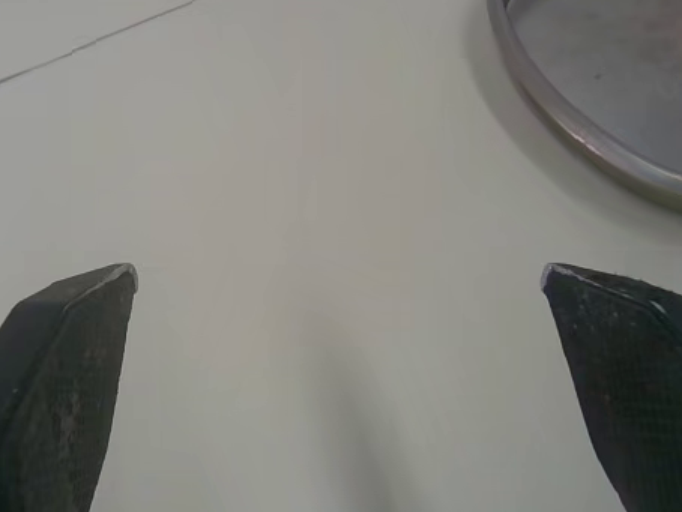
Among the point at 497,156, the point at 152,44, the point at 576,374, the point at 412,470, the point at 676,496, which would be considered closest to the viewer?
the point at 676,496

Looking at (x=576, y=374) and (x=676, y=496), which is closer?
(x=676, y=496)

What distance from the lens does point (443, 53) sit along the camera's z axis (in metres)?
0.270

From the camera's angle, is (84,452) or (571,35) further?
(571,35)

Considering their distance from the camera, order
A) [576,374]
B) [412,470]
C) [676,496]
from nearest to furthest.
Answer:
1. [676,496]
2. [576,374]
3. [412,470]

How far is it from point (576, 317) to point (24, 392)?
79 millimetres

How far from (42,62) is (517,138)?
0.277 meters

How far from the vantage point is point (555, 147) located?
0.237 meters

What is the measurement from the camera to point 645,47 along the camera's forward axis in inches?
9.89

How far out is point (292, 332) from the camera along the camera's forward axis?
21.6 cm

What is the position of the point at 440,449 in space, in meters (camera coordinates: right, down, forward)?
(0.031, 0.060, 0.188)

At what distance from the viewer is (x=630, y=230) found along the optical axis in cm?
21.3

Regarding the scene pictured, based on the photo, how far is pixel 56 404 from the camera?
6.5 centimetres

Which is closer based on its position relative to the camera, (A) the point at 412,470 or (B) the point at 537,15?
(A) the point at 412,470

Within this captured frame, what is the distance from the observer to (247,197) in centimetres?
24.9

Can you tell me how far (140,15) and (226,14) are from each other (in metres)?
0.059

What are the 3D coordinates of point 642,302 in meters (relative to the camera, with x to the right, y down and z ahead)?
(0.039, 0.006, 0.079)

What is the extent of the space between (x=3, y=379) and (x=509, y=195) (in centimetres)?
19.9

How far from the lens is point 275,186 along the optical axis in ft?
0.815

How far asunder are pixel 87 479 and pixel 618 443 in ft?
0.235

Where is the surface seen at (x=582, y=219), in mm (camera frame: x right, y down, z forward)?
(87, -13, 218)

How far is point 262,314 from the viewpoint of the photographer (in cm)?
22.2

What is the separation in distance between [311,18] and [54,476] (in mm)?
281
